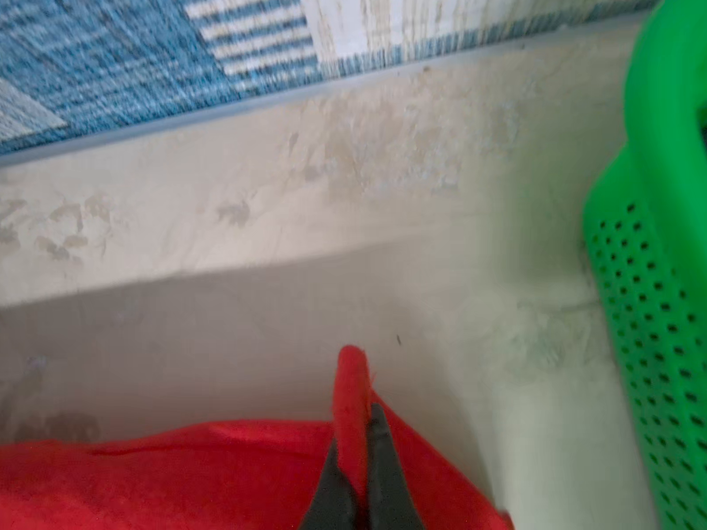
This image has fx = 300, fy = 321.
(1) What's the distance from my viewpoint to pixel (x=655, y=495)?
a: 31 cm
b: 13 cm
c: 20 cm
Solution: b
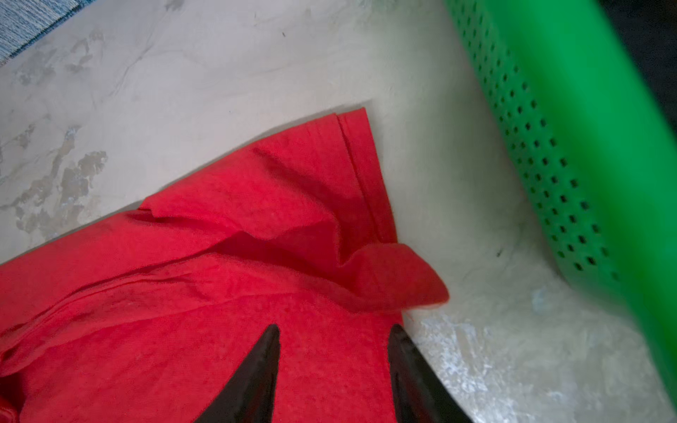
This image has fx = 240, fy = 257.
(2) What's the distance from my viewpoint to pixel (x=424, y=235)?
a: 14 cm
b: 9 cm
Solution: a
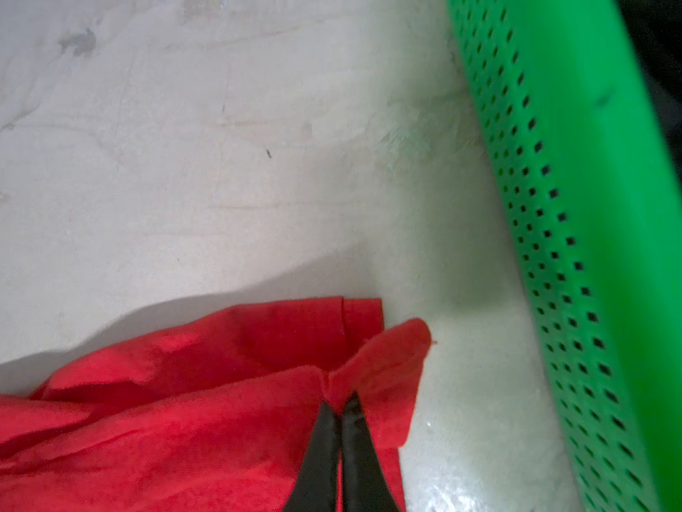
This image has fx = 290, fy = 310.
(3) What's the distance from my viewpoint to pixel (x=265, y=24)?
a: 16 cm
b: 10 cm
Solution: a
